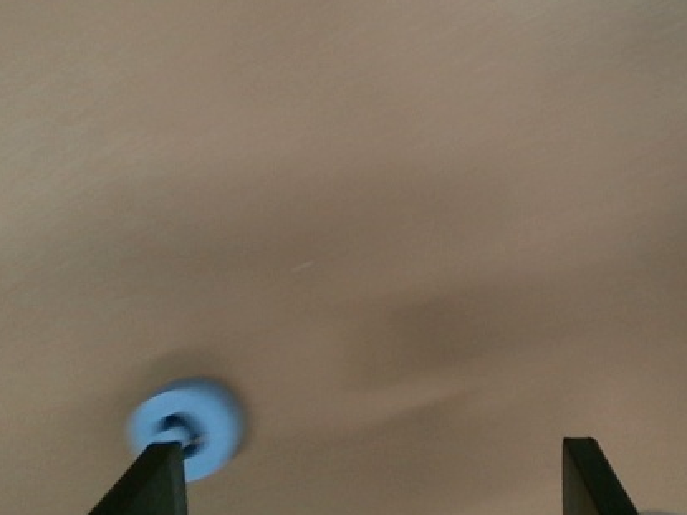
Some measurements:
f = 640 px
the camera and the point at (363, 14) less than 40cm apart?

yes

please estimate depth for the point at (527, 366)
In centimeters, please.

The camera is 20.1cm from the point at (527, 366).

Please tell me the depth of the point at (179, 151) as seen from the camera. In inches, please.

Estimated at 7.7in.

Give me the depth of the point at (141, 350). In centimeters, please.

Roughly 21.4cm from the viewpoint.

